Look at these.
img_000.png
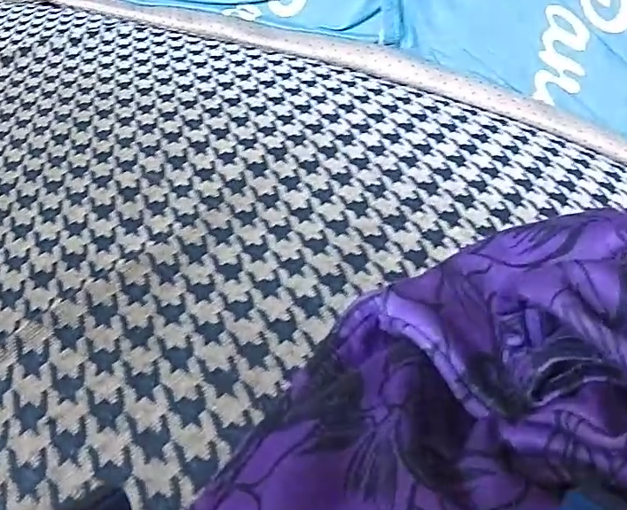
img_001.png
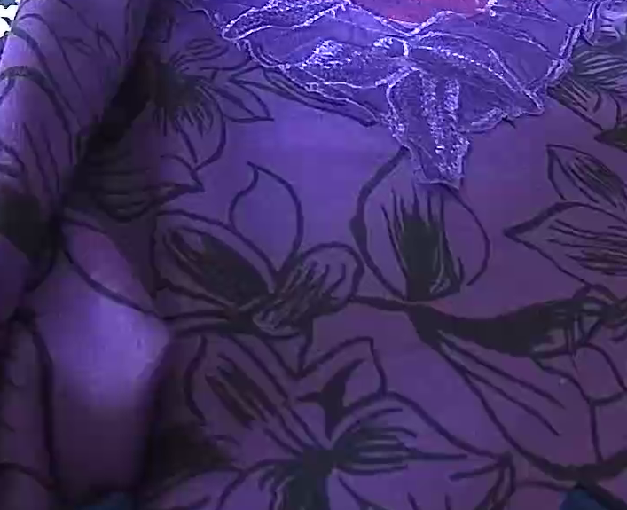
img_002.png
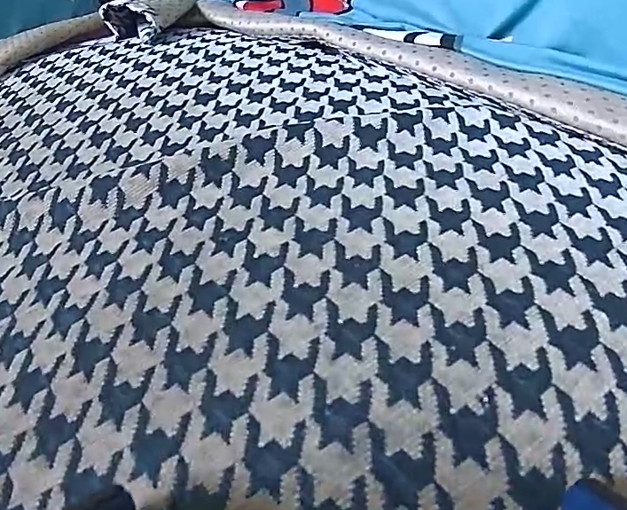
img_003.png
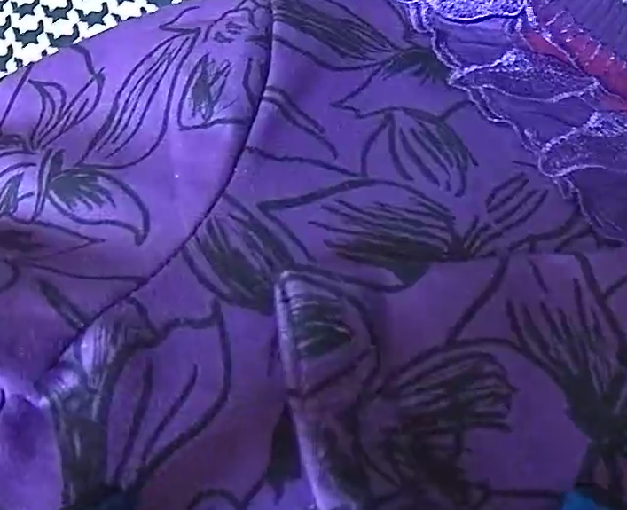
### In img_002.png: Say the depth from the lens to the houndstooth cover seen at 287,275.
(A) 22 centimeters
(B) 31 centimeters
A

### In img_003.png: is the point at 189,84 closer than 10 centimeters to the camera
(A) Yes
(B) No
B

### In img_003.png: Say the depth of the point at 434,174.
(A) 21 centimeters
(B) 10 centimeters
A

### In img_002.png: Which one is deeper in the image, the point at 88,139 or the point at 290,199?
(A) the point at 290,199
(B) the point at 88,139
B

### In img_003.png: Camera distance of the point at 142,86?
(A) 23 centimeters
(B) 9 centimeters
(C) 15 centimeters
A

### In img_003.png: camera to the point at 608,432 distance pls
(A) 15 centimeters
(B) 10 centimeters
A

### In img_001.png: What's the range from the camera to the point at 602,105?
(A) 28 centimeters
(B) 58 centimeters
A

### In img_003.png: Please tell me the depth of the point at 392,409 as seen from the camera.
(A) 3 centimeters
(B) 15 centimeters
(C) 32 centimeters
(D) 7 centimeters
B

